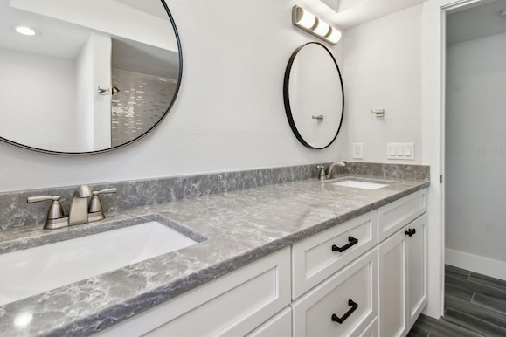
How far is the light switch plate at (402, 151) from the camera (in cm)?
179.8
